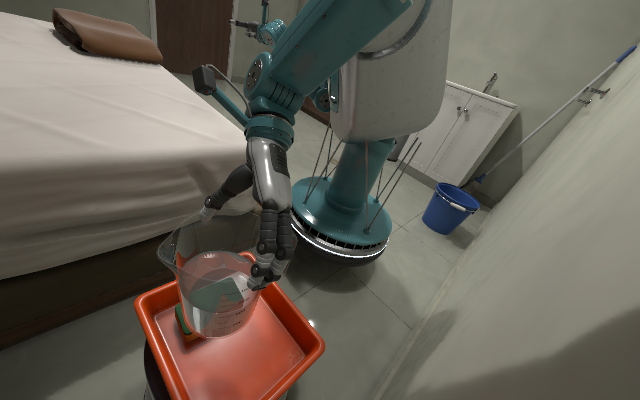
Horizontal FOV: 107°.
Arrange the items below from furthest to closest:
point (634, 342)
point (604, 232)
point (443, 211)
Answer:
point (443, 211) > point (604, 232) > point (634, 342)

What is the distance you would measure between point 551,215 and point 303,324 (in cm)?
52.6

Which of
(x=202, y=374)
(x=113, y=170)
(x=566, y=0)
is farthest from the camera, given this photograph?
(x=566, y=0)

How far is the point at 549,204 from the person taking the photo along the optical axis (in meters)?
0.530

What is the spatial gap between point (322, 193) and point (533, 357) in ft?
2.732

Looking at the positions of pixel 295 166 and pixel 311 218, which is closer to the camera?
pixel 311 218

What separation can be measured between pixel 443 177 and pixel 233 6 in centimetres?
300.2

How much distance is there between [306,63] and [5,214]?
1.935 ft

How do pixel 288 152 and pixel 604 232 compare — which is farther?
pixel 288 152

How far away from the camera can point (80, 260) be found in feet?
1.839

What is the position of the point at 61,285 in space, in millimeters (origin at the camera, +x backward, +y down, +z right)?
(-546, 197, -594)

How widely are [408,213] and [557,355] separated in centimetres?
156.5

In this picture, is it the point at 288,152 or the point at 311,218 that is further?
the point at 288,152

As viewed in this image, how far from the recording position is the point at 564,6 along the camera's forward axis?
1.707 meters

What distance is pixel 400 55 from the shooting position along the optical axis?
537mm

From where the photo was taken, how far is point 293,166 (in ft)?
5.684

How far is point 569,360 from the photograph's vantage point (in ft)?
0.546

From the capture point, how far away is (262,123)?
0.949ft

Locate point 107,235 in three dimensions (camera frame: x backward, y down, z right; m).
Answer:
(-0.553, 0.083, -0.495)

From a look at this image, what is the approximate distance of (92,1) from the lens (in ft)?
6.693

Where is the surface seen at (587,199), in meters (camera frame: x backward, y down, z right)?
(-0.354, -0.001, 0.399)

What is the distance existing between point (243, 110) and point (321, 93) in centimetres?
175.6

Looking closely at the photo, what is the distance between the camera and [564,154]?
86.5 centimetres
